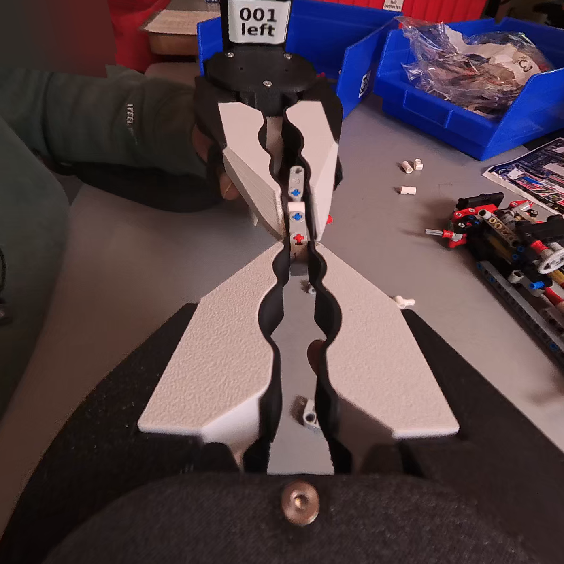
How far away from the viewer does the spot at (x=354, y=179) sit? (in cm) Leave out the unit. 37.0
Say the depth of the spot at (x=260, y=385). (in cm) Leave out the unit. 7.3
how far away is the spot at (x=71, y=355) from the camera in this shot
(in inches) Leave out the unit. 8.8
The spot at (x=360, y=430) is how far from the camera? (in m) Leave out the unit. 0.069
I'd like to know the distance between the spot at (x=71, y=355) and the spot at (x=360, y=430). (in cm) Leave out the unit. 21.9
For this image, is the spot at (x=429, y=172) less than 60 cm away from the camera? Yes
